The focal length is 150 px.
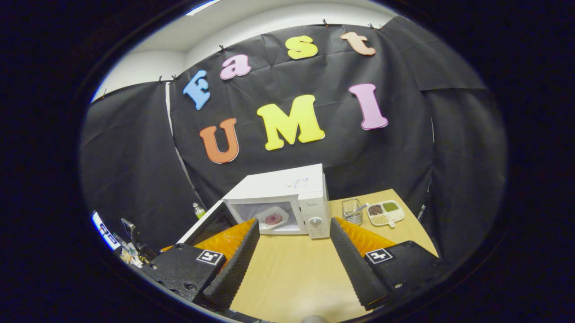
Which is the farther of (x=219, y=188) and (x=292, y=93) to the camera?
(x=219, y=188)

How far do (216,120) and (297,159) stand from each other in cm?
63.7

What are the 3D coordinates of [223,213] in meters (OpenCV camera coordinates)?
(-0.281, 0.235, 0.534)

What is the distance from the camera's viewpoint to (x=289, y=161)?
88.8cm

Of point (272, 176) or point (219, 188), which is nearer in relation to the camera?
point (272, 176)

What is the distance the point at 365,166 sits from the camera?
2.577 feet

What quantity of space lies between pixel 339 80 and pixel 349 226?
886 mm

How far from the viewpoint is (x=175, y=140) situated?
3.092 ft

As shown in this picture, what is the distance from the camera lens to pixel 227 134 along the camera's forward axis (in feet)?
2.914

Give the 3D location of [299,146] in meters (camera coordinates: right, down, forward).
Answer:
(0.055, -0.119, 0.852)

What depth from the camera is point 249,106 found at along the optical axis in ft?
2.702

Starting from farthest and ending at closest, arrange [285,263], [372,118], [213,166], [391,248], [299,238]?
[213,166] → [372,118] → [299,238] → [285,263] → [391,248]

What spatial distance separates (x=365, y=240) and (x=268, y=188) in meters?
0.500

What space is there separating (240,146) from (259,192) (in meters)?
0.483

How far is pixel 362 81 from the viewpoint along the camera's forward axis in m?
0.649

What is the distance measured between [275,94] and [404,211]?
993 mm

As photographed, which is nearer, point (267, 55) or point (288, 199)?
point (288, 199)

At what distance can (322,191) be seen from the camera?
17.48 inches

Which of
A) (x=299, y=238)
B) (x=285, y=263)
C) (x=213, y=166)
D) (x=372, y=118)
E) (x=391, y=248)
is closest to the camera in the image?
(x=391, y=248)

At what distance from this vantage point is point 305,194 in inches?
17.69

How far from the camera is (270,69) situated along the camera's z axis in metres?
0.742

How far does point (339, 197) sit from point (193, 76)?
1.540 metres

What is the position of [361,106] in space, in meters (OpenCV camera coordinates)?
(0.407, -0.379, 0.694)
